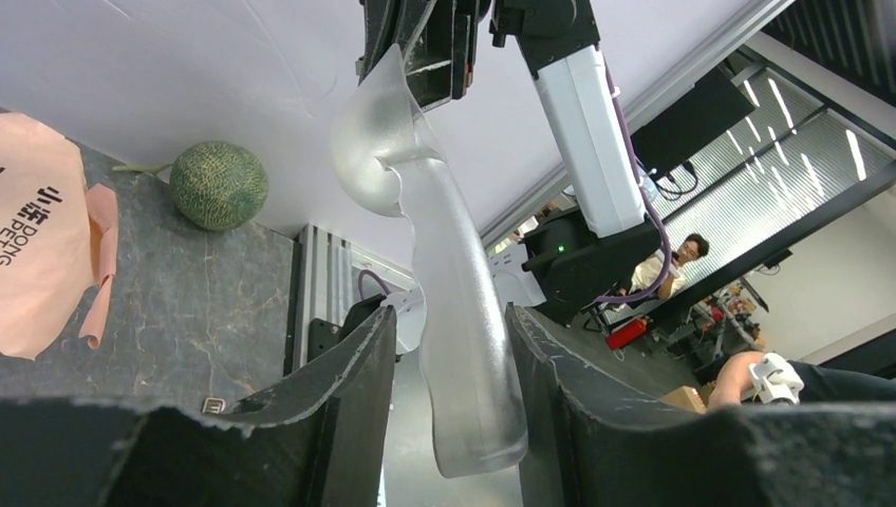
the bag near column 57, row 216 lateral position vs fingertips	Left by 27 cm.
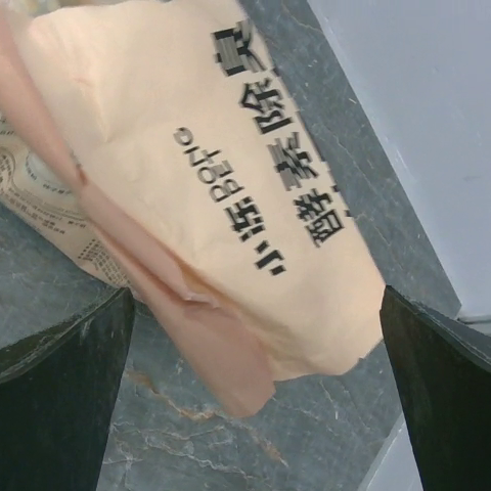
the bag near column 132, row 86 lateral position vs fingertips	Left by 4 cm.
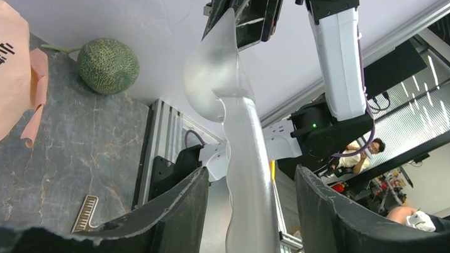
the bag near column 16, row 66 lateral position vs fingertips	Left by 26 cm.
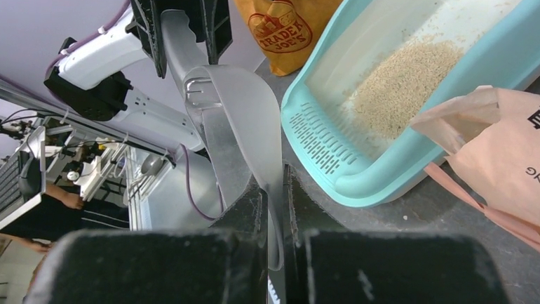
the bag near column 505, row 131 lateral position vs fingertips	Right by 21 cm.
